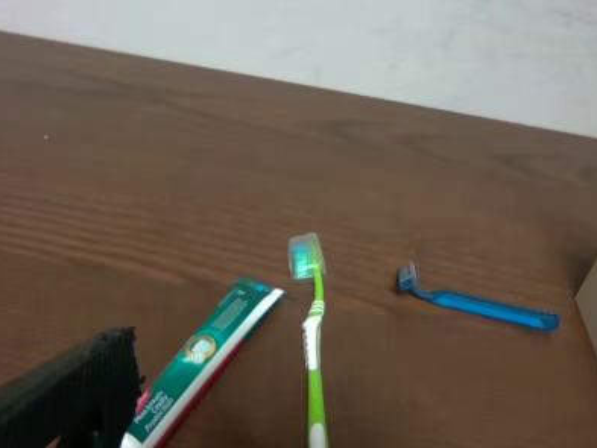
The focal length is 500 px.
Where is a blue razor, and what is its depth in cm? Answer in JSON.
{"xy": [536, 319], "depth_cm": 33.1}
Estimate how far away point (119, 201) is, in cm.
37.3
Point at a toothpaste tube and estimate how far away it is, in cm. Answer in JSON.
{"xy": [189, 374], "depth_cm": 24.5}
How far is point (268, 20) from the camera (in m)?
0.572
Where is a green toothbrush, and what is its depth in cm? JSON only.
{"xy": [307, 266], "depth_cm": 33.4}
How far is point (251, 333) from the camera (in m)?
0.286
